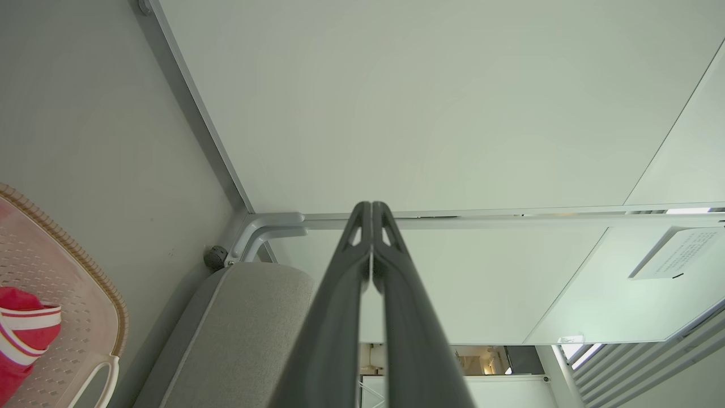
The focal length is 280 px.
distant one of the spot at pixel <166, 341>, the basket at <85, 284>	spot at pixel <166, 341>
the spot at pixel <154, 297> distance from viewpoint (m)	0.565
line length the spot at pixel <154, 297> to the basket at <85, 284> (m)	0.286
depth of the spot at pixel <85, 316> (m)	0.336
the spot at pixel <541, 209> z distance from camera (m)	0.786
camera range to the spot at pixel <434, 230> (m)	0.865
